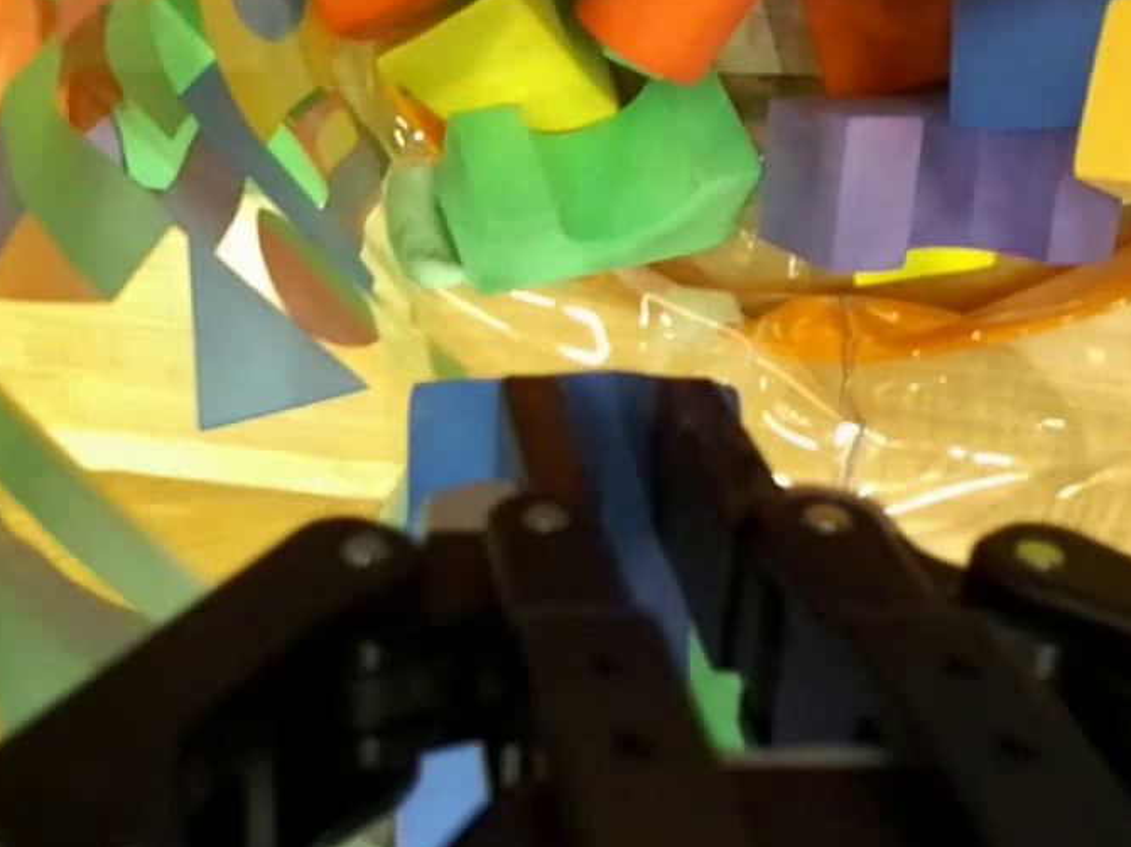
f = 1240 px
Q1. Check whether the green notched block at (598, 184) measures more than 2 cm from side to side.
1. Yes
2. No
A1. 1

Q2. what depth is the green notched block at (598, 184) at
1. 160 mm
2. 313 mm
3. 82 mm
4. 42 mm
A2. 2

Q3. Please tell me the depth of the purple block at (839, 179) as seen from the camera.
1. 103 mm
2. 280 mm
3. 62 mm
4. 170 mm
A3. 2

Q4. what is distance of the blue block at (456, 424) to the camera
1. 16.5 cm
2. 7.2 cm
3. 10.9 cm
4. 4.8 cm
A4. 1

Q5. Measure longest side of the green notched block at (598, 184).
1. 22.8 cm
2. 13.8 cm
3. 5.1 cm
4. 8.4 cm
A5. 4

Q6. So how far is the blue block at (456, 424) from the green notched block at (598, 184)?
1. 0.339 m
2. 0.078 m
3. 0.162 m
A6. 3

